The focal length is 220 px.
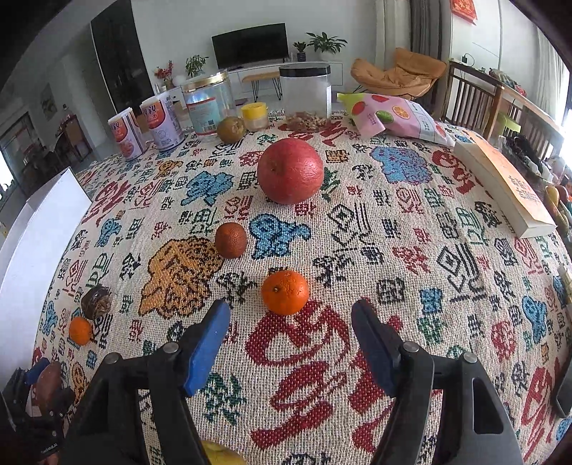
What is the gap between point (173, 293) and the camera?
179 mm

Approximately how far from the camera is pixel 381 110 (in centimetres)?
28.1

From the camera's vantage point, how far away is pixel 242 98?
2.186 meters

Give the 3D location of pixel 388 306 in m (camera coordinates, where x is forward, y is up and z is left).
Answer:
(0.156, -0.048, -0.078)

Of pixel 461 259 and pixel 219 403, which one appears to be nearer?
pixel 219 403

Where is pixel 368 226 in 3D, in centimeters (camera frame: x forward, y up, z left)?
(20.6, 1.9, -7.8)

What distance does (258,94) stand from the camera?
6.984 feet

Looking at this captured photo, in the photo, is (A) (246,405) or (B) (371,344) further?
(A) (246,405)

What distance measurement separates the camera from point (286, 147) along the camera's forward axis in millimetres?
190

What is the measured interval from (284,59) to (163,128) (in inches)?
99.35

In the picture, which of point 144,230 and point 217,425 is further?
point 144,230

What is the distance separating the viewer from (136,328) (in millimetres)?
159

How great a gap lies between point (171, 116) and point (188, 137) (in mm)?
69

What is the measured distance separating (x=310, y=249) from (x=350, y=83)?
2.737 m

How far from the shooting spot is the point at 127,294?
18.2cm

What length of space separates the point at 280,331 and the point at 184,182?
0.829 ft

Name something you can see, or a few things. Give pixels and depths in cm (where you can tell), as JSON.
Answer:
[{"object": "dark brown fruit", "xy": [231, 240], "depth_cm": 18.1}, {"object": "book", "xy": [501, 182]}, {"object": "small orange tangerine", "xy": [285, 290], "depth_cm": 14.8}, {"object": "big red fruit", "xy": [290, 171], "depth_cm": 18.9}]

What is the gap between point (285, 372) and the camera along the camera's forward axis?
5.33 inches
